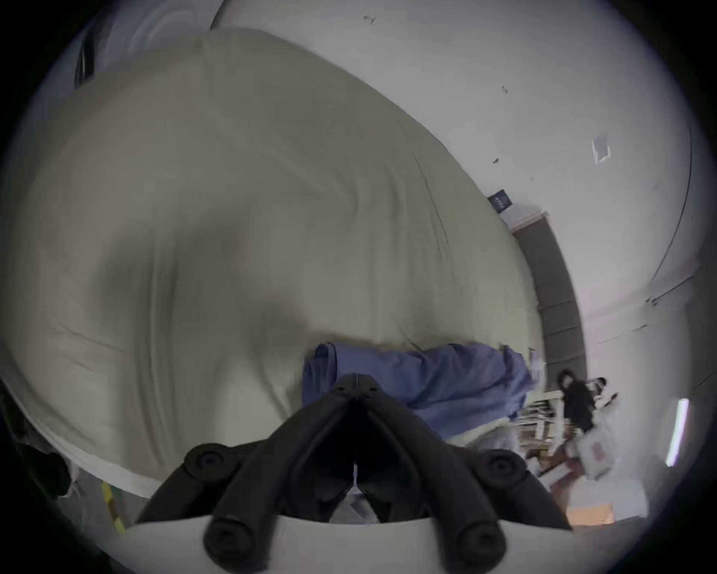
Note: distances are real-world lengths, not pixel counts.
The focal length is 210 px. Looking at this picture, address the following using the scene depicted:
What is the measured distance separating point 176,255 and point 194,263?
17 millimetres

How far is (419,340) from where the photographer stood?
9.84 inches

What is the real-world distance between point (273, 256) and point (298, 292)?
0.037m

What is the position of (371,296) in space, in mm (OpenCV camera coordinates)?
(13, 9, 223)

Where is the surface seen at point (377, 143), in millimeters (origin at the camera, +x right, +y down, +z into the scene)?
(37, -288, 358)

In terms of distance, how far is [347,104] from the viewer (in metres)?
0.364

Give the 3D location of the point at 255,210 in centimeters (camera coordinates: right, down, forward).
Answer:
(-9.3, -7.0, 17.0)

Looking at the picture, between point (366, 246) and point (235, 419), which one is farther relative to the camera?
point (366, 246)

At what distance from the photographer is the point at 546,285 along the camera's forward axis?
0.963 metres

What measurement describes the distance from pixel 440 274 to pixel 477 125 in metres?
1.005

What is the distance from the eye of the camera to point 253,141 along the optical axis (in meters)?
0.186

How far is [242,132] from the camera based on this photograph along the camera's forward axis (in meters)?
0.179

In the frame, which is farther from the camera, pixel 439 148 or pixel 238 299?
pixel 439 148

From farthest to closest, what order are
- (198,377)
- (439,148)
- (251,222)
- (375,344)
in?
1. (439,148)
2. (375,344)
3. (251,222)
4. (198,377)

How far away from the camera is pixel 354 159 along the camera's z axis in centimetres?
28.6

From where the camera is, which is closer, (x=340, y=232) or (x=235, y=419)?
(x=235, y=419)

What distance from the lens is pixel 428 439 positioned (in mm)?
55

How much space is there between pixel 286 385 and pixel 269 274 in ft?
0.293

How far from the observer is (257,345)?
0.462ft

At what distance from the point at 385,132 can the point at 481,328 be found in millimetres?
491

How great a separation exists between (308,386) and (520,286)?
1.047 m

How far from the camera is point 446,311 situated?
1.018ft

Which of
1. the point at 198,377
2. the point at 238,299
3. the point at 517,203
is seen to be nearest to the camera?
the point at 198,377
